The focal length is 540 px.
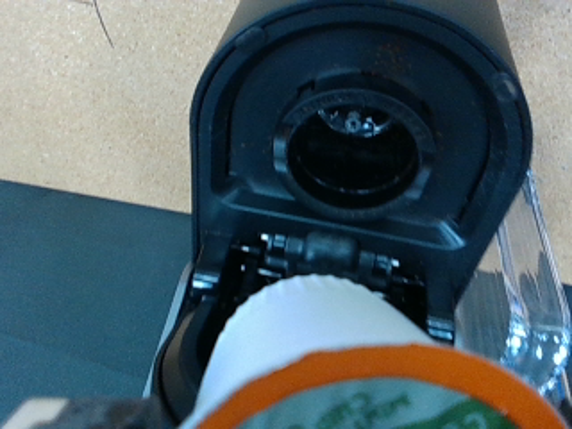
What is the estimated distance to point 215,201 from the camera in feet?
0.723

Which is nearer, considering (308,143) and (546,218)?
(308,143)

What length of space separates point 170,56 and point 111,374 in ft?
0.937

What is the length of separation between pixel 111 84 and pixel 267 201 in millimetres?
361

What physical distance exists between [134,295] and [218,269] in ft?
1.128

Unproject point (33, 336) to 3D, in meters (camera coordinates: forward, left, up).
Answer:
(0.493, 0.235, -0.111)

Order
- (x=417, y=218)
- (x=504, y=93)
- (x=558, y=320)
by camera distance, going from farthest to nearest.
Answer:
(x=558, y=320) > (x=417, y=218) > (x=504, y=93)

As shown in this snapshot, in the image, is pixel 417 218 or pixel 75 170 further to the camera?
pixel 75 170

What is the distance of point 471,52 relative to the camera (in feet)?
0.536

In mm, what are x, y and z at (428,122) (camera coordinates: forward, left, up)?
(185, -45, 31)

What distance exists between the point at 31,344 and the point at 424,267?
39.8cm

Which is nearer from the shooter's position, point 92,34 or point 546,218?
point 92,34

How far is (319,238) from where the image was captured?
0.735 ft

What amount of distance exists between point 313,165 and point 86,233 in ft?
1.427

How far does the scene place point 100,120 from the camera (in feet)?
1.820

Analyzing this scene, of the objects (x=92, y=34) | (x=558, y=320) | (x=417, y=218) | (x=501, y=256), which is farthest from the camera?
(x=92, y=34)

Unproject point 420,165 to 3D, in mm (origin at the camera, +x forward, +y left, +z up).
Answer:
(195, -45, 17)

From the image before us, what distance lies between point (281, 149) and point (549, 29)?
324 millimetres

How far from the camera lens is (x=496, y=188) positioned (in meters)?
0.196

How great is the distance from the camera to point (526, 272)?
276 millimetres

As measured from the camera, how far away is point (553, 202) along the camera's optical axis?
53.8 centimetres

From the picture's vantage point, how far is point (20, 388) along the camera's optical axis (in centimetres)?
45.8

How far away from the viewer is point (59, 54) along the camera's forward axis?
0.509m
